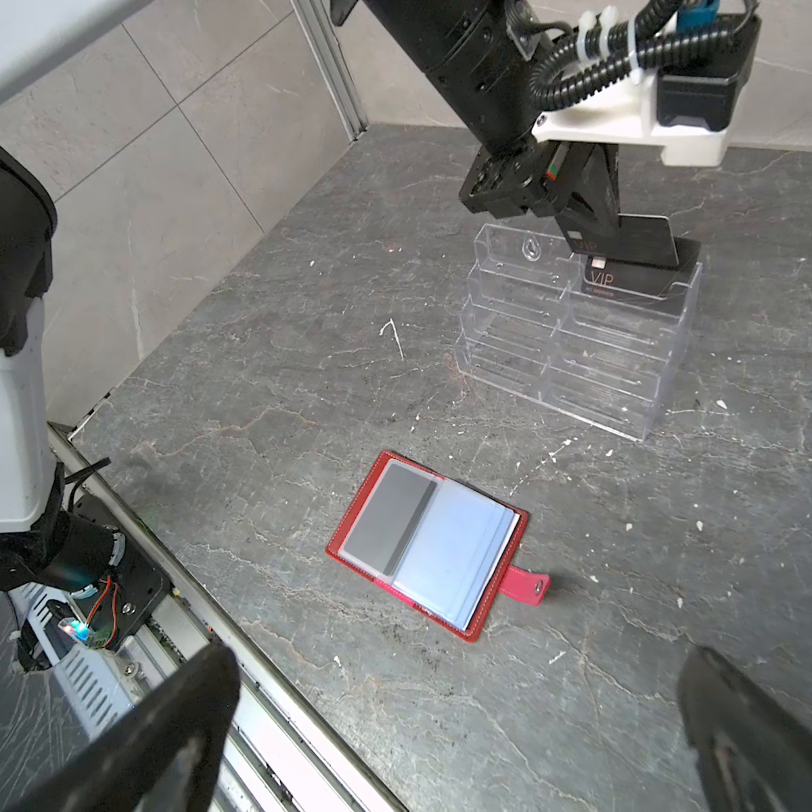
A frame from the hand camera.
(1) What distance separates the grey rectangle from the camera, in cm?
Solution: The distance from the camera to the grey rectangle comes out to 41.0 centimetres.
(2) Please report the left/right offset of the grey rectangle from the gripper. Give it in cm.
Solution: Seen from the wrist camera, the grey rectangle is offset from the fingertips by 6.3 centimetres to the left.
